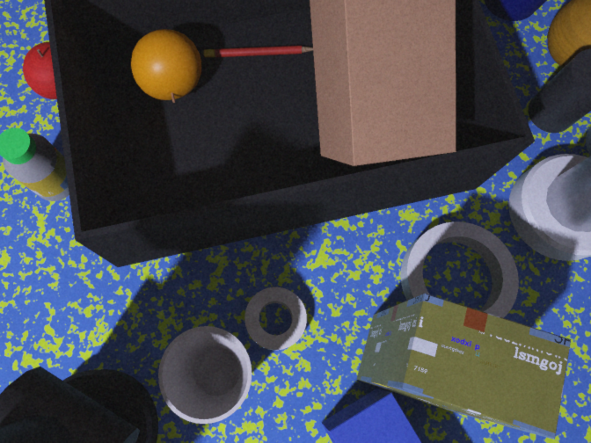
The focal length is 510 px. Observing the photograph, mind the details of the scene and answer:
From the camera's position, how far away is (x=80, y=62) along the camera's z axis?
504mm

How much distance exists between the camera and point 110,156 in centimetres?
52.8

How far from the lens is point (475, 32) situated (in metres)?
0.471

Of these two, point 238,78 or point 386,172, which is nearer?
point 386,172

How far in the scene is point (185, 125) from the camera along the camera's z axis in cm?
54.3

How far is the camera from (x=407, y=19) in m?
0.376

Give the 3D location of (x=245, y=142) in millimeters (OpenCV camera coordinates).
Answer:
(-54, -85, 541)

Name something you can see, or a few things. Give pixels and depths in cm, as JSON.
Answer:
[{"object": "box", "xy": [468, 363], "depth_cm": 33.3}, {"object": "cylinder", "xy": [576, 90], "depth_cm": 49.9}, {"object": "pen", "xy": [256, 51], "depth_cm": 56.3}, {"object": "cup", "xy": [205, 374], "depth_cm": 47.5}]

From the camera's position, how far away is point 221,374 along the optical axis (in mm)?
476

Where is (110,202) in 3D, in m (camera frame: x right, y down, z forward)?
(-0.189, -0.019, 0.504)

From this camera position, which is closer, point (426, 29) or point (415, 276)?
point (426, 29)

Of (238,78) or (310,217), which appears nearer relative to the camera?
(310,217)

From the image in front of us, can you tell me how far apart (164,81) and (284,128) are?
0.446 ft

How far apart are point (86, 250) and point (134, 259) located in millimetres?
59

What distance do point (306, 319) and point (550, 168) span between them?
0.283 meters

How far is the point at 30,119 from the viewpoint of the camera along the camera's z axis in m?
0.537

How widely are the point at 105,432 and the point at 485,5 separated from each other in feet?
1.949

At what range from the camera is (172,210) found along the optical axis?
51.7 centimetres
